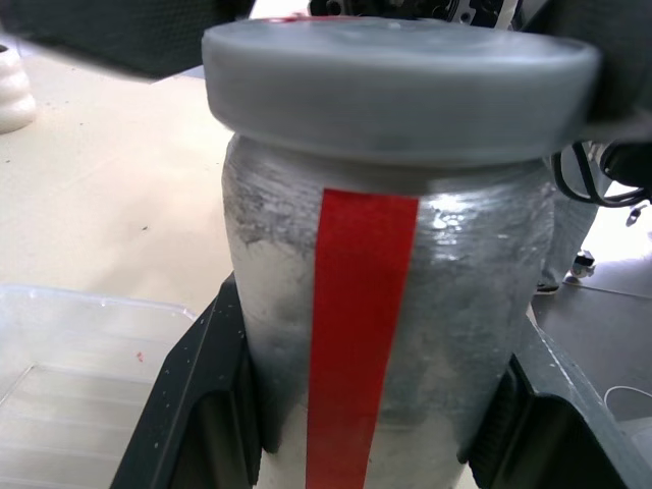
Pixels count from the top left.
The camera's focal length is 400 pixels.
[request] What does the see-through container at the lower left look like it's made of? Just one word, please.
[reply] Plastic
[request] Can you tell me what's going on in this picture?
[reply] A black gripper is holding a silvery jar with a grey lid and a red stripe above a pale tabletop, with a clear plastic container at the left.
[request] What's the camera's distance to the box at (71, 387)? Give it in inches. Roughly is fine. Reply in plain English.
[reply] Relative to the camera, the box at (71, 387) sits at a depth of 8 inches.
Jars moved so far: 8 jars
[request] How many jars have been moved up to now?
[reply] 8 jars
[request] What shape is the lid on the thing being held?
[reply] It is round, like a thick disc.
